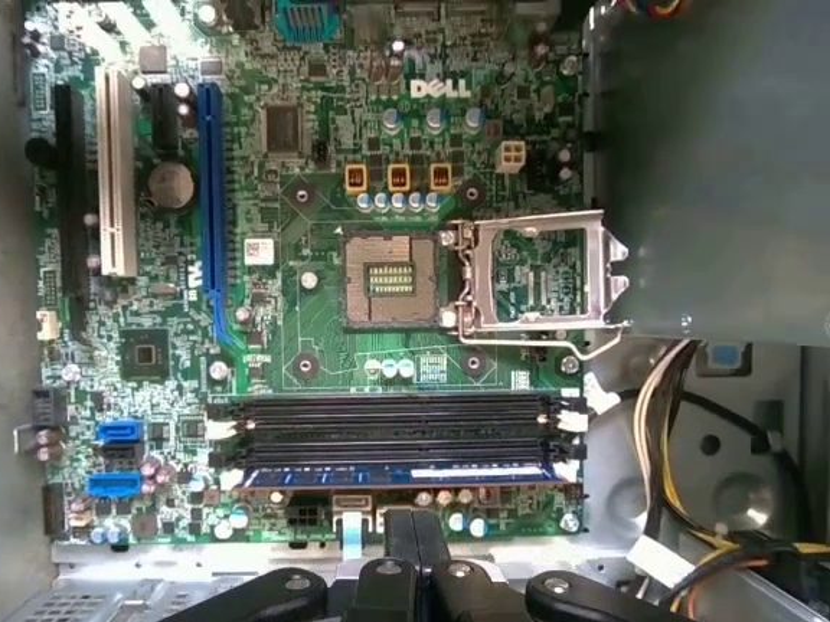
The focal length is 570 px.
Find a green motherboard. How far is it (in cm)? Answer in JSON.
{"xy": [271, 189], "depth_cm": 24.9}
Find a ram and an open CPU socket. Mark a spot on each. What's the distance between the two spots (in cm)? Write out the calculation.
Ram: at (385, 472), depth ≈ 23.9 cm
Open CPU socket: at (388, 281), depth ≈ 25.1 cm
Difference across the image ≈ 8.2 cm
Depth difference = 25.1 − 23.9 = 1.2 cm
Straight-line distance = √(difference across the image² + depth difference²) = √(8.2² + 1.2²) = 8.3 cm
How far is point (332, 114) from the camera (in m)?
0.25
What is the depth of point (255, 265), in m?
0.25
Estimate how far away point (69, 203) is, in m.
0.24
